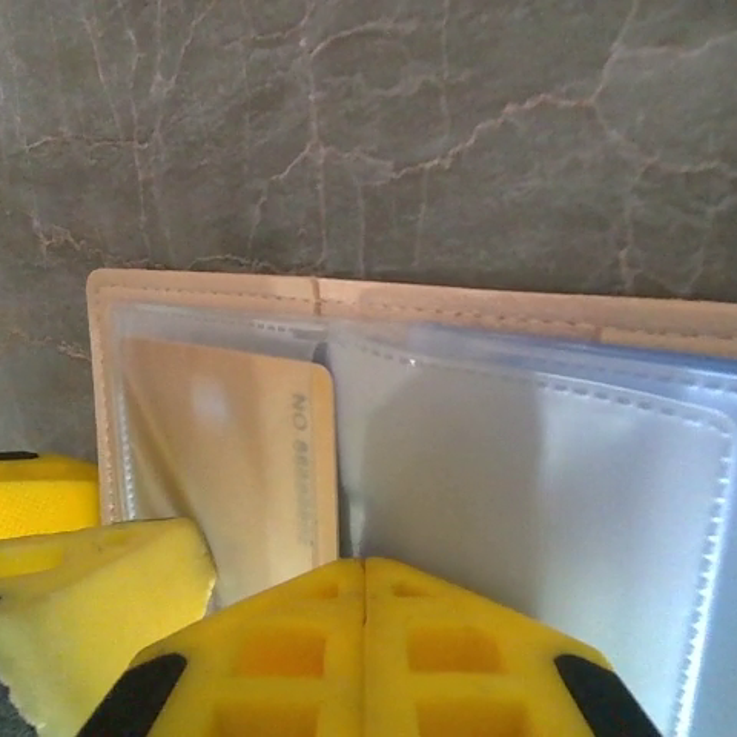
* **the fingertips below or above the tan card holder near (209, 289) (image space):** below
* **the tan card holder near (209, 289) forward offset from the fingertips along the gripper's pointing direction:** 35 mm
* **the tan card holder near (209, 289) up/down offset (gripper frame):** up by 37 mm
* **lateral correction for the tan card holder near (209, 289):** left
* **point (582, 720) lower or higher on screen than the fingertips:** lower
